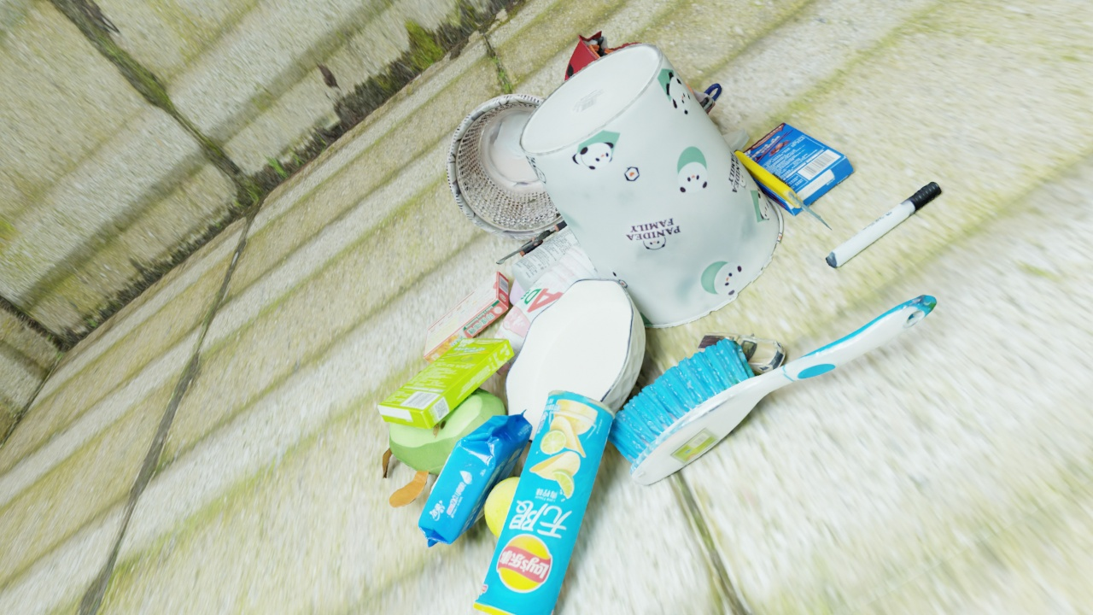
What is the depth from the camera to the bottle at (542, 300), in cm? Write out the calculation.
Opposite edges: (499, 337), (585, 254)
Real size across the line of sight ≈ 15.8 cm
Size in pixels = √((585 - 499)² + (337 - 254)²) = 120 px
Focal length ≈ 780 px
Depth = focal length × real size / size in pixels = 780 × 15.8 / 120 = 102.7 cm
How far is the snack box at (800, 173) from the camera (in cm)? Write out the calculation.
Opposite edges: (768, 196), (832, 148)
Real size across the line of sight ≈ 9.8 cm
Size in pixels = √((832 - 768)² + (196 - 148)²) = 80 px
Depth = focal length × real size / size in pixels = 780 × 9.8 / 80 = 95.6 cm
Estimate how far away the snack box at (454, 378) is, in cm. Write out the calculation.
Opposite edges: (396, 423), (504, 339)
Real size across the line of sight ≈ 16.2 cm
Size in pixels = √((504 - 396)² + (423 - 339)²) = 137 px
Depth = focal length × real size / size in pixels = 780 × 16.2 / 137 = 92.2 cm
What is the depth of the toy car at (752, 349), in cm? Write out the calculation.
Opposite edges: (705, 334), (780, 365)
Real size across the line of sight ≈ 8.1 cm
Size in pixels = √((780 - 705)² + (365 - 334)²) = 81 px
Depth = focal length × real size / size in pixels = 780 × 8.1 / 81 = 78.0 cm
